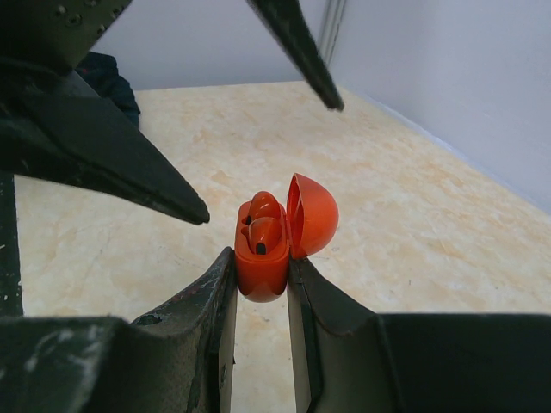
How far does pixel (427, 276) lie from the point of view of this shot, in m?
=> Roughly 0.393 metres from the viewpoint.
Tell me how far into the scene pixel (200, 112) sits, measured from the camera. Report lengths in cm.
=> Estimated at 62.7 centimetres.
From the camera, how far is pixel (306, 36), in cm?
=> Roughly 9.7 centimetres from the viewpoint.
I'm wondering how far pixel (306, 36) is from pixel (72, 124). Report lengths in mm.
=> It comes to 78 millimetres.
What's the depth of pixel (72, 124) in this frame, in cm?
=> It's roughly 10.8 centimetres from the lens.
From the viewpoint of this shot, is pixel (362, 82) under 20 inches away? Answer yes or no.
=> No.
